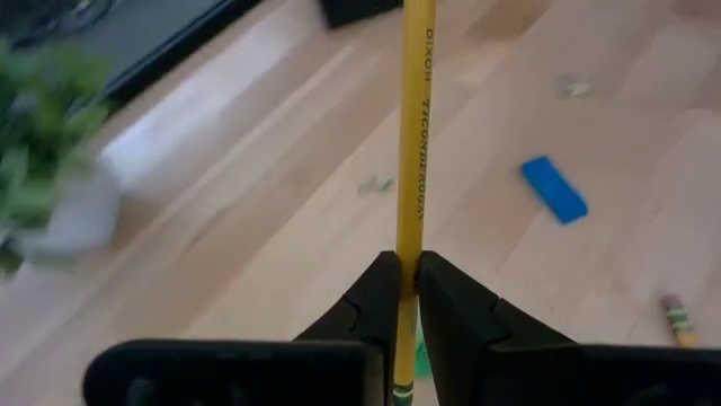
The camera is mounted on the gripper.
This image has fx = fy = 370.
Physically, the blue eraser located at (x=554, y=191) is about 5.3cm in length.
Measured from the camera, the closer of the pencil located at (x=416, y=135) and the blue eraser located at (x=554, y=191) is the pencil.
